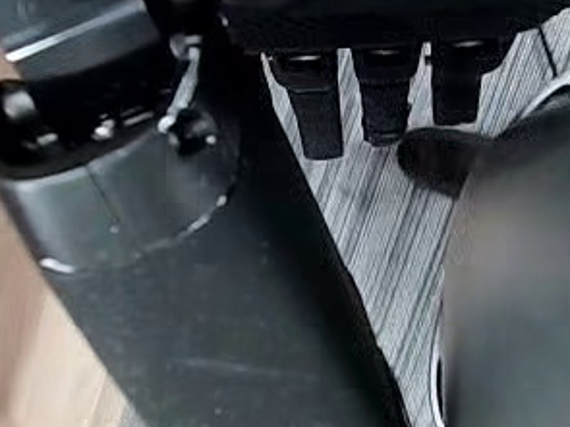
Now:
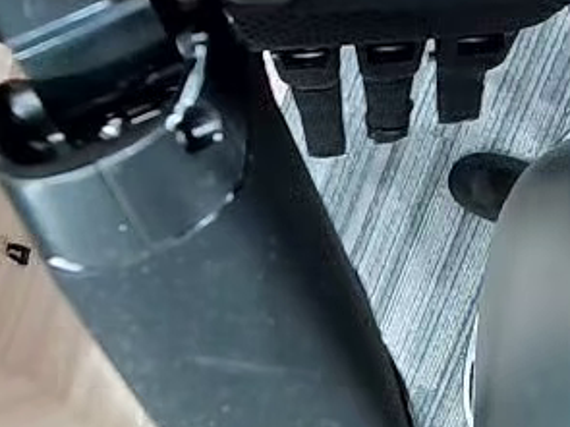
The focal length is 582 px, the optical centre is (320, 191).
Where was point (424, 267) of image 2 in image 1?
[375, 249]
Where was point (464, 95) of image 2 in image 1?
on the gripper
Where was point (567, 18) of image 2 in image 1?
out of view
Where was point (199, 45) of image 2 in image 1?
on the gripper
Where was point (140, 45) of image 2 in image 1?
on the gripper
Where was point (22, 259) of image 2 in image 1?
out of view
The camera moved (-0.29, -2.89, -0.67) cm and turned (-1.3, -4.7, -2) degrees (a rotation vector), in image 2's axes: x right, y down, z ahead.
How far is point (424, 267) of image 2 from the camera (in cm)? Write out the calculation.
Match in image 1: (375, 249)
Lens distortion: small
Corrected for the turn = (375, 249) rotated by (1.3, 4.7, 2) degrees = (422, 239)
Disparity in y = 239 - 267 = -28 px
Pixels from centre = 239 - 191 = 48 px
Depth = (focal length · move down - pixels from centre · move ahead) / disparity = (582 · (-2.89) - 48 · (-0.67)) / (-28) = (-1681.98 - (-32.16)) / (-28) = -1649.82 / (-28) = 58.9 cm
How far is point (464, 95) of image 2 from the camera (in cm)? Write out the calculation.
Match in image 1: it moves with the camera, so can't triangulate
Depth by eye ≈ 13.3 cm
